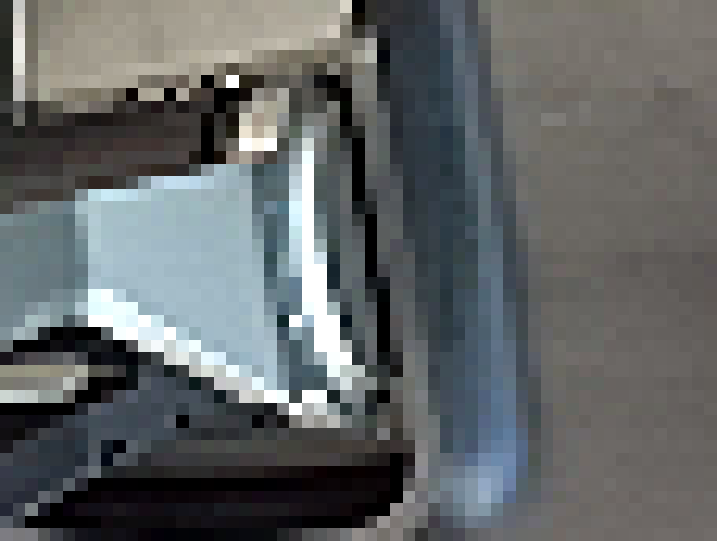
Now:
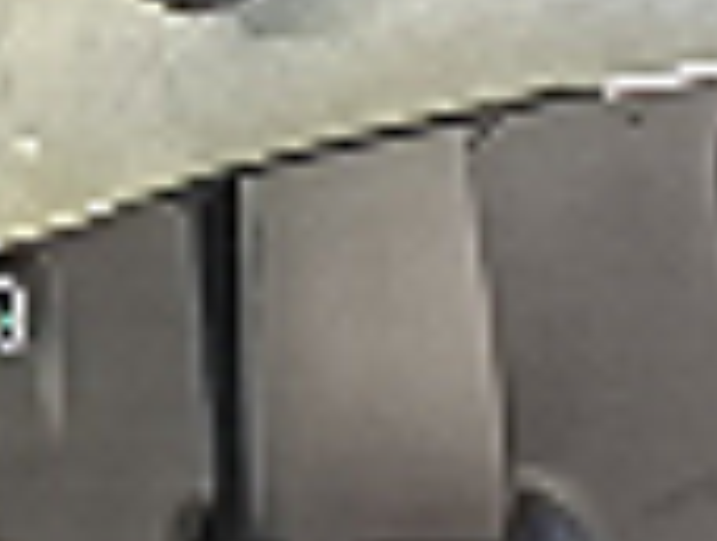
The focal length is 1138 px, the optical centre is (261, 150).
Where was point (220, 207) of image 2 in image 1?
out of view
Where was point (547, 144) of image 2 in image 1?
out of view
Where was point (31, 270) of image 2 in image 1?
out of view
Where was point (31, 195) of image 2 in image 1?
out of view
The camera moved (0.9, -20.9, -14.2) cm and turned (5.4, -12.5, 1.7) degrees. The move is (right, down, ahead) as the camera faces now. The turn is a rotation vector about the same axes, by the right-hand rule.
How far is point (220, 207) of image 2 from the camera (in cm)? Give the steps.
Match in image 1: out of view, so can't triangulate
Depth by eye ≈ 73.3 cm
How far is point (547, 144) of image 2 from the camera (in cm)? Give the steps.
Match in image 1: out of view, so can't triangulate
Depth by eye ≈ 56.9 cm
